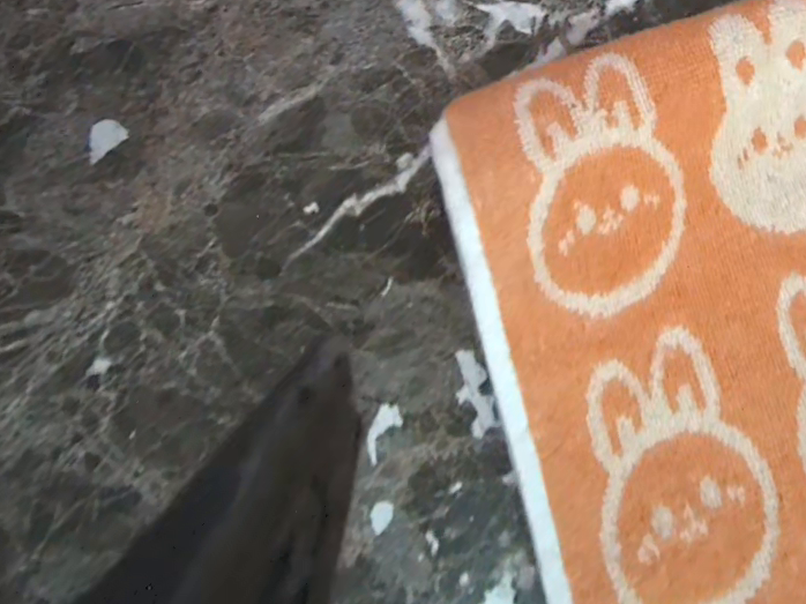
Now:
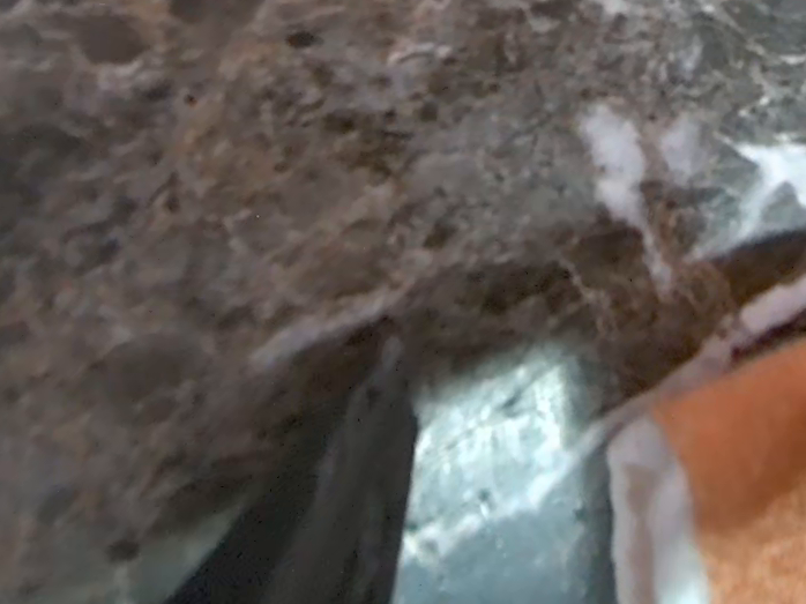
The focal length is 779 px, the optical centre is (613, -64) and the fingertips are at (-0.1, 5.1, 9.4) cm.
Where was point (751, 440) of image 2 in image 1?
[479, 121]
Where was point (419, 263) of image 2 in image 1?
[329, 71]
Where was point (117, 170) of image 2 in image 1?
[199, 41]
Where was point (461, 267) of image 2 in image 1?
[349, 71]
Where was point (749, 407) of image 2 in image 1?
[478, 106]
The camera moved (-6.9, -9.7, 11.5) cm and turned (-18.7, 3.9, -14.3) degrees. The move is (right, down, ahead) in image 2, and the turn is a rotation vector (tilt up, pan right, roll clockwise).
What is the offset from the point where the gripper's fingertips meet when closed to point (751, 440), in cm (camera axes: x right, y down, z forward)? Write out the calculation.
In image 1: (479, 121)
Lens distortion: small
Without the rotation = (479, 121) rotated by (18.7, -3.9, 14.3) degrees = (416, -179)
Disparity in y = -179 - 440 = -619 px
Pixels from centre = -179 - (-64) = -115 px
Depth = (focal length * move down - pixels from centre * move ahead) / disparity = (779 * (-9.7) - (-115) * 11.5) / (-619) = (-7556.3 - (-1322.5)) / (-619) = -6233.8 / (-619) = 10.1 cm
Right of the camera ~ 1.8 cm
Down from the camera ~ 6.1 cm
Offset = (right, down, depth) - fingertips = (1.8, 6.1, 10.1) - (-0.1, 5.1, 9.4) = (1.9, 1.0, 0.7) cm
Between the fingers? maybe
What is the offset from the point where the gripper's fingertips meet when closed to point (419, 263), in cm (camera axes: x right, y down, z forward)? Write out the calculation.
In image 1: (329, 71)
Lens distortion: small
Without the rotation = (329, 71) rotated by (18.7, -3.9, 14.3) degrees = (270, -268)
Disparity in y = -268 - 263 = -531 px
Pixels from centre = -268 - (-64) = -204 px
Depth = (focal length * move down - pixels from centre * move ahead) / disparity = (779 * (-9.7) - (-204) * 11.5) / (-531) = (-7556.3 - (-2346)) / (-531) = -5210.3 / (-531) = 9.8 cm
Right of the camera ~ -2.4 cm
Down from the camera ~ 3.9 cm
Offset = (right, down, depth) - fingertips = (-2.4, 3.9, 9.8) - (-0.1, 5.1, 9.4) = (-2.3, -1.2, 0.4) cm
Between the fingers? maybe
